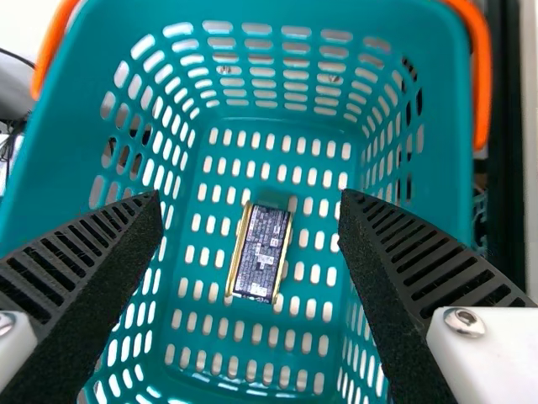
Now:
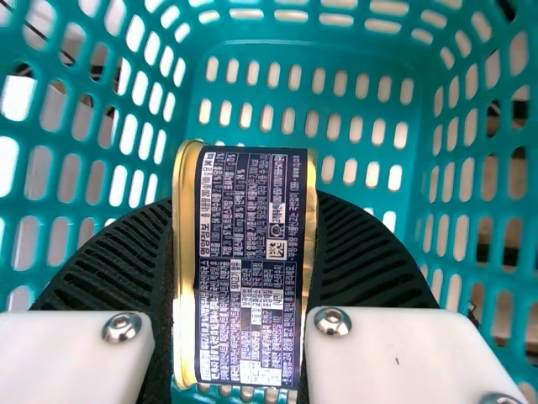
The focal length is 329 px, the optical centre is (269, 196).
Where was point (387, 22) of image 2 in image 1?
[327, 109]
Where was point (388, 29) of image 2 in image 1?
[329, 112]
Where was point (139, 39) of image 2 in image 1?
[168, 120]
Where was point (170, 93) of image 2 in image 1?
[185, 152]
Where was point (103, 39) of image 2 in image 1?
[150, 121]
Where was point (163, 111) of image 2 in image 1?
[180, 164]
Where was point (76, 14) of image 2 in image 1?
[139, 110]
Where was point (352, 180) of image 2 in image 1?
[309, 213]
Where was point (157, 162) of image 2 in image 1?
[174, 197]
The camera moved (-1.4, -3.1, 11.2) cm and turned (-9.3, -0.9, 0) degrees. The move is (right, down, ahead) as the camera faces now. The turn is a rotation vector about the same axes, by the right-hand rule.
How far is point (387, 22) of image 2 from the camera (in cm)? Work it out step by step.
Same point in image 1: (327, 109)
Lens distortion: small
Corrected for the turn = (327, 109) rotated by (9.3, 0.9, 0) degrees = (336, 48)
Parallax in x = 336 − 387 = -51 px
Pixels from centre = 336 − 269 = 67 px
Depth = (focal length × move right − pixels from centre × move ahead) ÷ parallax = (329 × (-1.4) − 67 × 11.2) ÷ (-51) = (-460.6 − 750.4) ÷ (-51) = -1211 ÷ (-51) = 23.7 cm
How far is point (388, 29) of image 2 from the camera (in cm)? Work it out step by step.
Same point in image 1: (329, 112)
Lens distortion: small
Corrected for the turn = (329, 112) rotated by (9.3, 0.9, 0) degrees = (338, 52)
Parallax in x = 338 − 388 = -50 px
Pixels from centre = 338 − 269 = 69 px
Depth = (focal length × move right − pixels from centre × move ahead) ÷ parallax = (329 × (-1.4) − 69 × 11.2) ÷ (-50) = (-460.6 − 772.8) ÷ (-50) = -1233.4 ÷ (-50) = 24.7 cm
